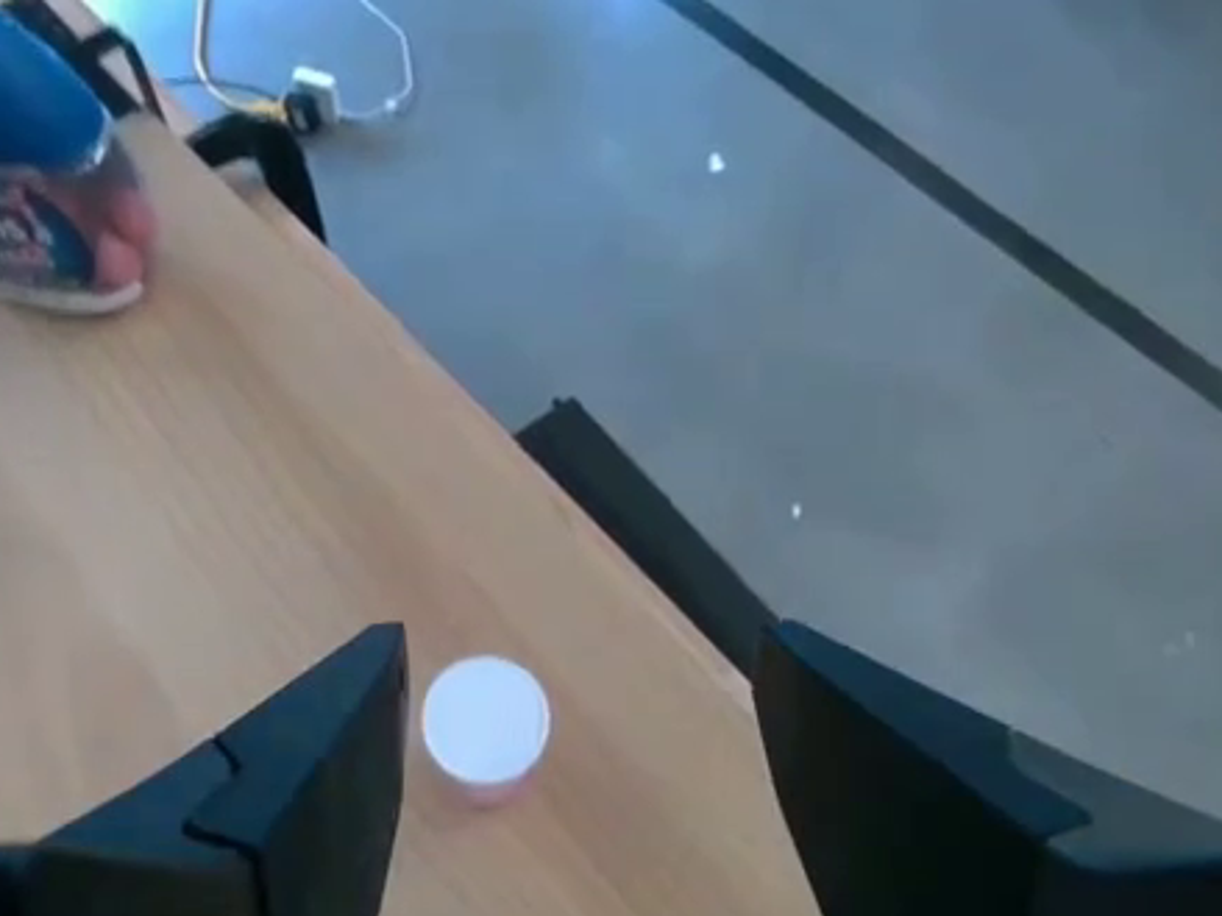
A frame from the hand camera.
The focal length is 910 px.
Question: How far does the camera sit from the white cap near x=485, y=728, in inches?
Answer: 7.2 inches

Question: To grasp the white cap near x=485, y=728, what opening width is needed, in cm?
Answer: 2.8 centimetres

